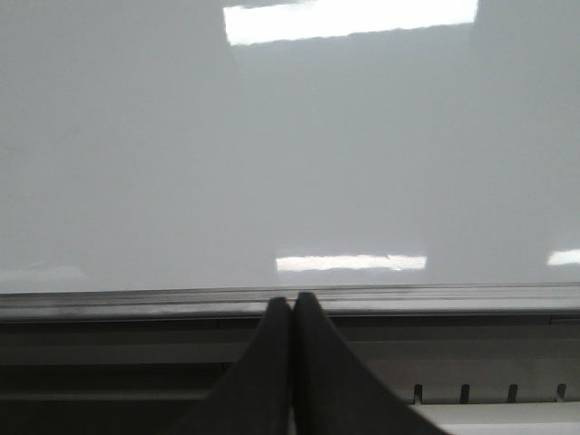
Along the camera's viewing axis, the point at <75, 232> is 0.342 m out.
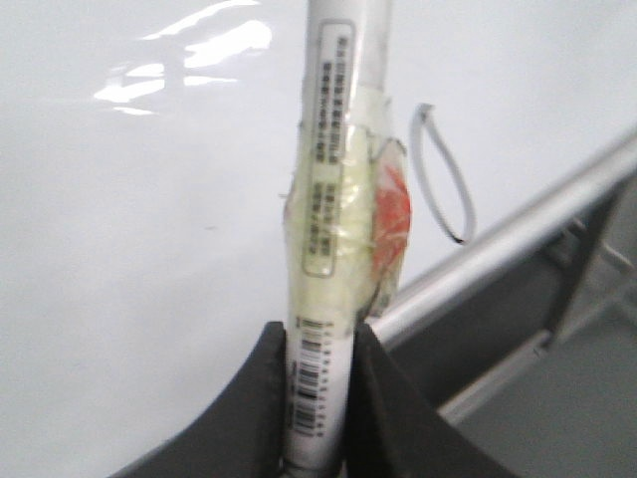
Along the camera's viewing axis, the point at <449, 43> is 0.239 m out.
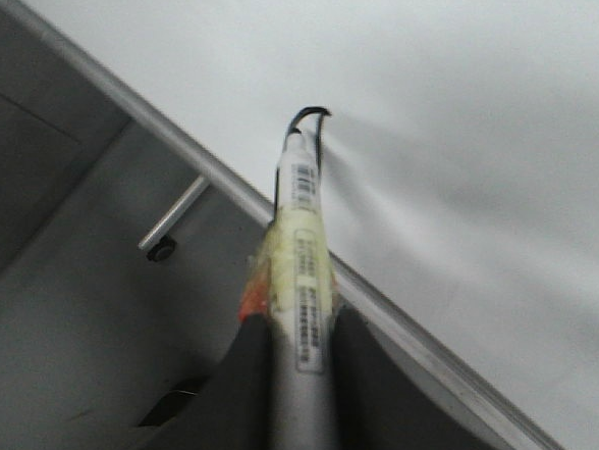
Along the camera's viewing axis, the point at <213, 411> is 0.076 m out.
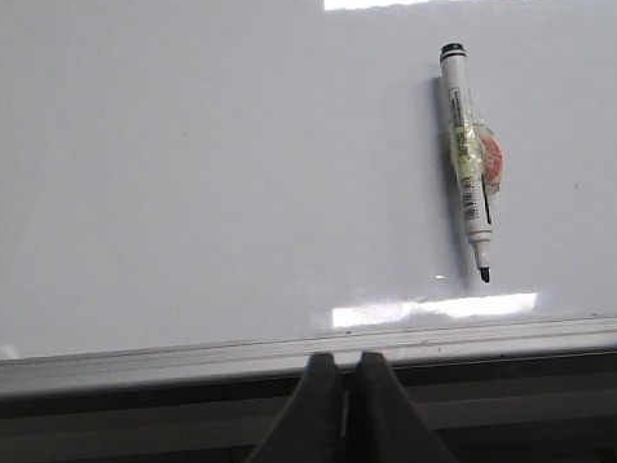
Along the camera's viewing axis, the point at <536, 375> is 0.347 m out.
